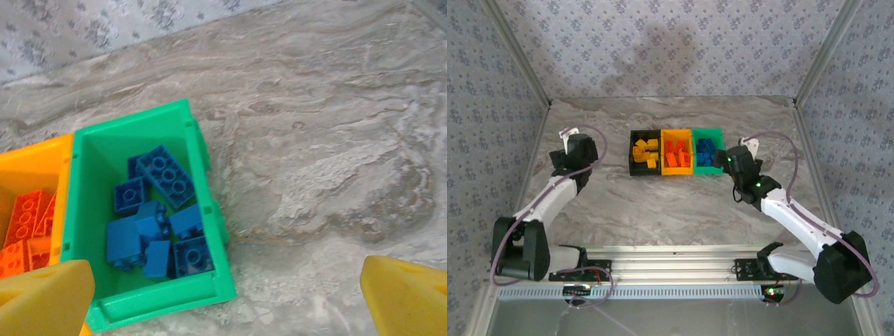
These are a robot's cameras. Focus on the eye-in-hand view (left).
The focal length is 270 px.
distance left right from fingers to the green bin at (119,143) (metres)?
Maybe 0.112 m to the left.
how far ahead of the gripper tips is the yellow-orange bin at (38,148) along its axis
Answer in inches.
7.3 in in the pointing direction.
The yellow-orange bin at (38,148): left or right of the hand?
Left, as far as I can tell.
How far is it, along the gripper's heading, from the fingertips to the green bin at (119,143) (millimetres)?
That'd be 203 mm.
